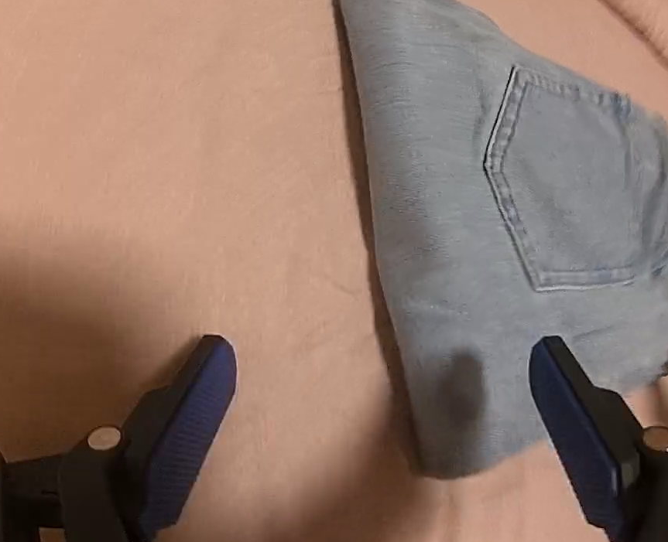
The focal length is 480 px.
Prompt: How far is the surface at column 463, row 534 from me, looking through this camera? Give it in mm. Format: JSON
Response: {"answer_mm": 126}

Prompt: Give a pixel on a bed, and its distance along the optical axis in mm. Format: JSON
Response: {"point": [61, 39], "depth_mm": 109}

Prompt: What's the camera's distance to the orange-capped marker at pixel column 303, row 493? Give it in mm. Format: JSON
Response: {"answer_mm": null}

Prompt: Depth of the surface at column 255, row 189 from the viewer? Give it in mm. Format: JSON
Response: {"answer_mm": 130}

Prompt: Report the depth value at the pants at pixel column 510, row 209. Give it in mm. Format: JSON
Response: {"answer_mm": 160}

